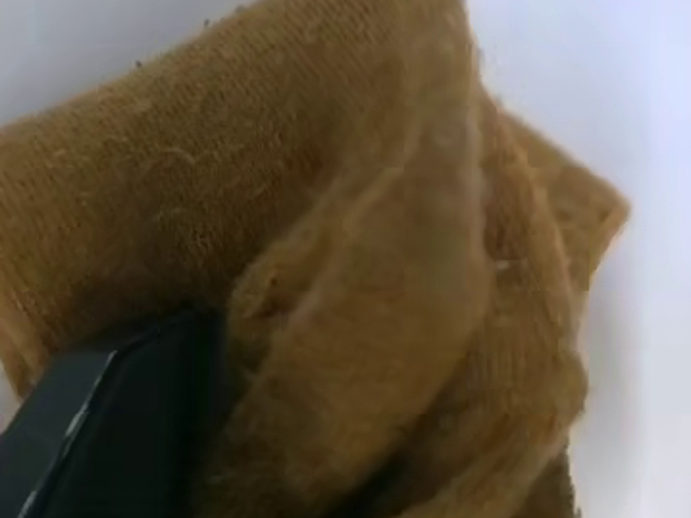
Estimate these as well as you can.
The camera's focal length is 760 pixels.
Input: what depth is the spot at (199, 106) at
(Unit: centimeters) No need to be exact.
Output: 9 centimeters.
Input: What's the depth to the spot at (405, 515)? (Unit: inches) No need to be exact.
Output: 3 inches.
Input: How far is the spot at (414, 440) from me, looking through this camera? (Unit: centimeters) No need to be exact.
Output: 8 centimeters.
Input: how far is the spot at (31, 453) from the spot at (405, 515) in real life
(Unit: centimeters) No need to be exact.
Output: 4 centimeters.
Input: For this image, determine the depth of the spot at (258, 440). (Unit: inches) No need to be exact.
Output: 3 inches.
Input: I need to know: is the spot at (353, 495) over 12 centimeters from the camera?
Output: No.
